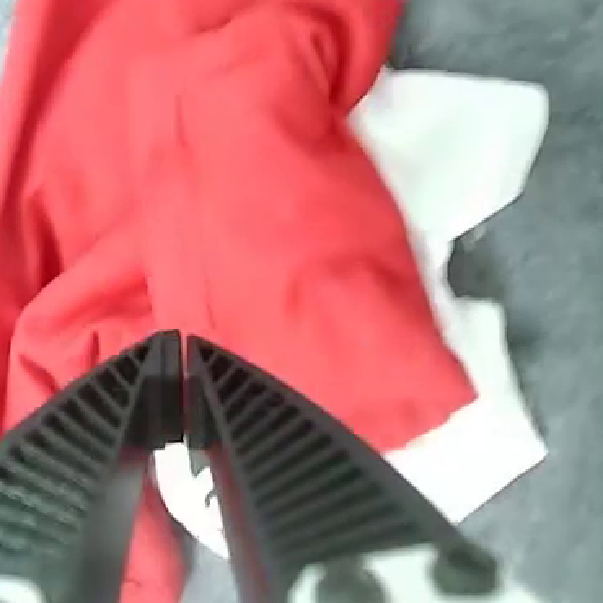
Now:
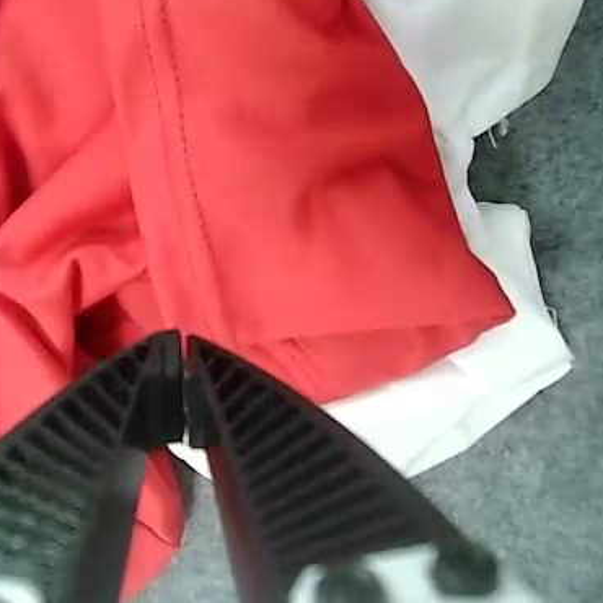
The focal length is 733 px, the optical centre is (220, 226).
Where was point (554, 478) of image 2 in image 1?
[536, 560]
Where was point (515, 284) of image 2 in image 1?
[490, 372]
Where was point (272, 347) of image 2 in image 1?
hidden
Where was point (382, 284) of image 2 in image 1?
[360, 365]
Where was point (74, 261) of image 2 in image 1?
[93, 332]
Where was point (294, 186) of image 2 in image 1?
[285, 276]
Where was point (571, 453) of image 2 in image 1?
[546, 539]
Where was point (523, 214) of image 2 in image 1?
[500, 309]
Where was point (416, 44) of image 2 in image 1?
[396, 159]
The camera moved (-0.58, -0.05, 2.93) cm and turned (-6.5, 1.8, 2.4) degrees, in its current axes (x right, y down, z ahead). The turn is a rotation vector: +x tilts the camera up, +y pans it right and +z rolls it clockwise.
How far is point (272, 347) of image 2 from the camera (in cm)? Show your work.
Match in image 1: hidden, so can't triangulate
Depth by eye ≈ 19.4 cm
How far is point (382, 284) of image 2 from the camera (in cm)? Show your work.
Match in image 1: (360, 365)
Lens distortion: small
With the camera's turn undone = (360, 365) rotated by (6.5, -1.8, -2.4) degrees = (338, 274)
Disparity in x = 338 − 382 = -44 px
Pixels from centre = 338 − 220 = 118 px
Depth = (focal length × move right − pixels from centre × move ahead) ÷ disparity = (733 × (-0.58) − 118 × 2.93) ÷ (-44) = (-425.14 − 345.74) ÷ (-44) = -770.88 ÷ (-44) = 17.5 cm
